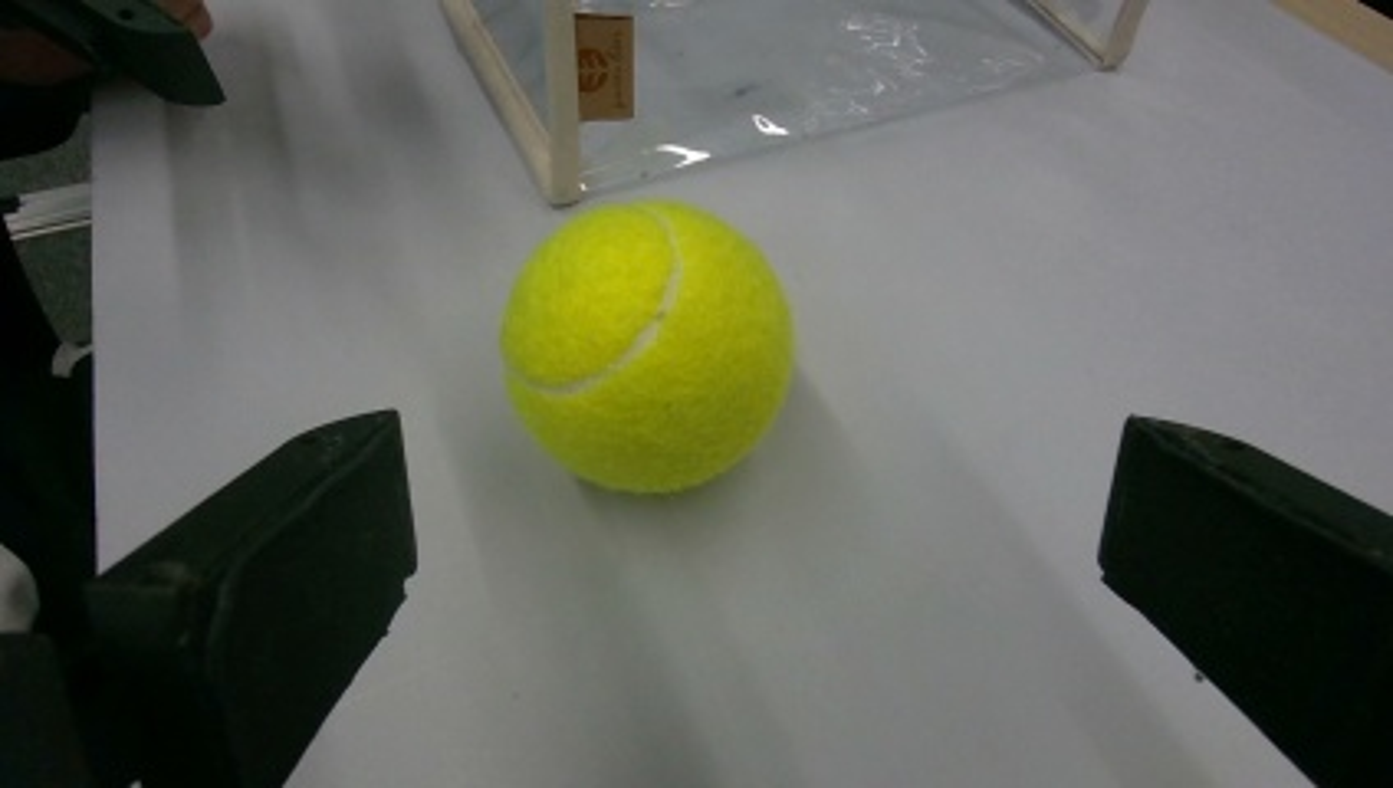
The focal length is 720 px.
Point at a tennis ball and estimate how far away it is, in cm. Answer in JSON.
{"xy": [645, 320], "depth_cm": 13.6}
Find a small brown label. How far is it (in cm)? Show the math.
Pixel: (602, 41)
Endpoints: (579, 67), (632, 67)
Apparent size = 632 - 579 = 53 px
True size ≈ 1.6 cm
Distance = focal length * true size / apparent size = 720 * 1.6 / 53 = 21.7 cm
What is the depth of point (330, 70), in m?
0.278
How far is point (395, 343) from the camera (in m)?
0.207
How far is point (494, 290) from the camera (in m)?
0.220
